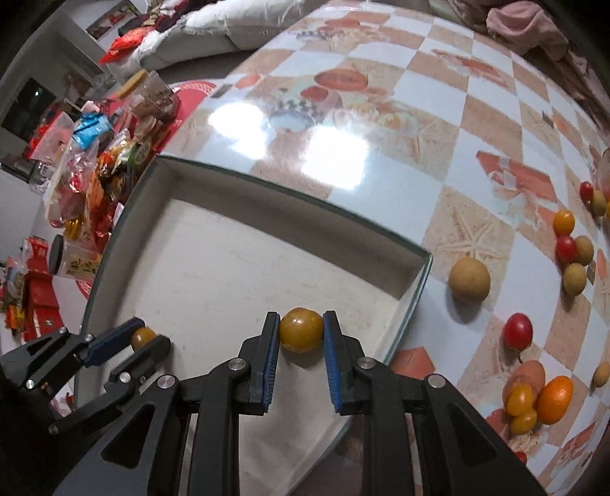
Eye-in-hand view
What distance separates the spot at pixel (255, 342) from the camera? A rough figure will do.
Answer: It's about 9 cm away.
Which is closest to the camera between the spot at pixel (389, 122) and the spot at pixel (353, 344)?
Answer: The spot at pixel (353, 344) is closest.
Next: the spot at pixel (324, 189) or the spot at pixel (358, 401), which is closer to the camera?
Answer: Pretty sure it's the spot at pixel (358, 401).
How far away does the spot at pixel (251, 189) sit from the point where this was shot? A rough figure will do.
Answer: Close to 14 cm.
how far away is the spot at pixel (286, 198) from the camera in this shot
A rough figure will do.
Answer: Its depth is about 13 cm.
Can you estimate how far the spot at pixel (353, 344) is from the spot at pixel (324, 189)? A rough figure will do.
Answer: About 10 cm.
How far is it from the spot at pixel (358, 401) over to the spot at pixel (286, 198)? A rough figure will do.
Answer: I'd say 10 cm.
